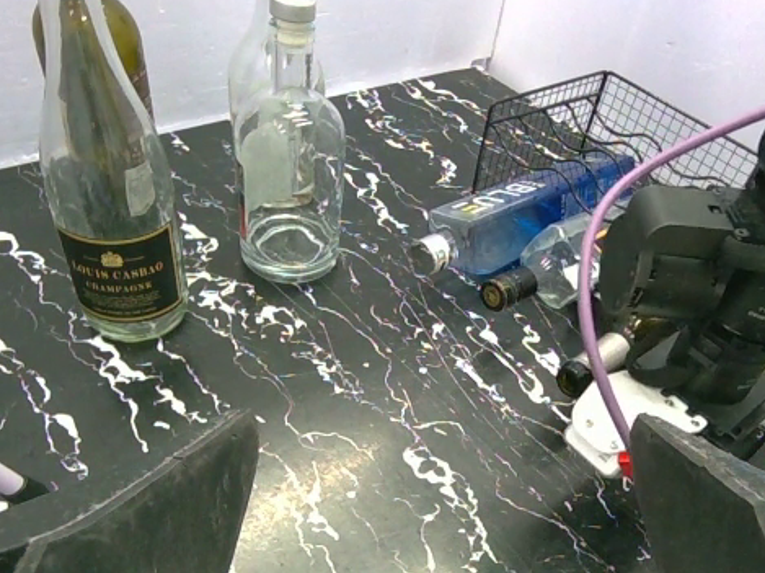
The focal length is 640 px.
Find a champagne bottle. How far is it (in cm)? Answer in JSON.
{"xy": [105, 198], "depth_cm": 42.2}
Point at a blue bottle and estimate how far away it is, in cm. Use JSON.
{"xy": [511, 221], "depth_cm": 62.3}
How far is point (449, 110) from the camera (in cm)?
90.6
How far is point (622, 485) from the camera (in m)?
0.509
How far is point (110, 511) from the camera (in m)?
0.085
